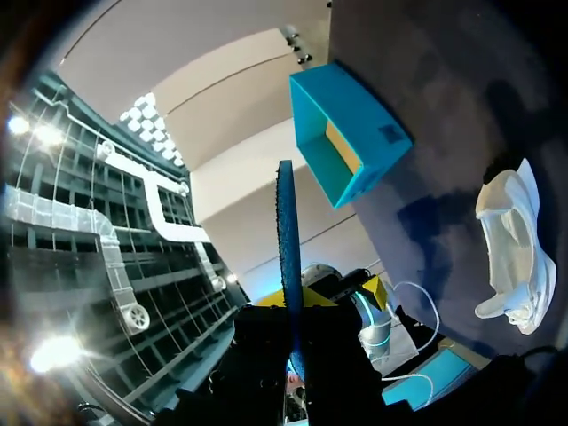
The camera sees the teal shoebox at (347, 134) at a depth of 31.4 cm.
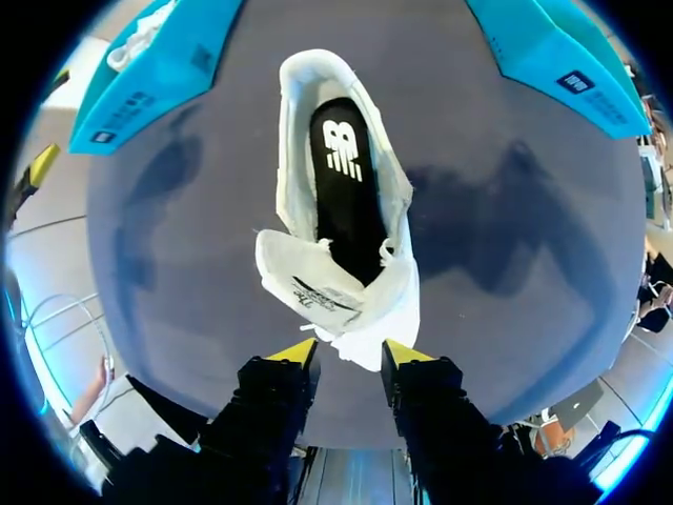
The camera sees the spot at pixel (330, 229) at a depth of 20.4 cm.
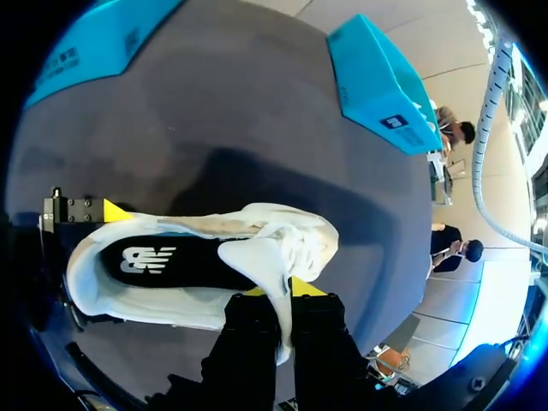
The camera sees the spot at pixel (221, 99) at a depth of 20.2 cm.
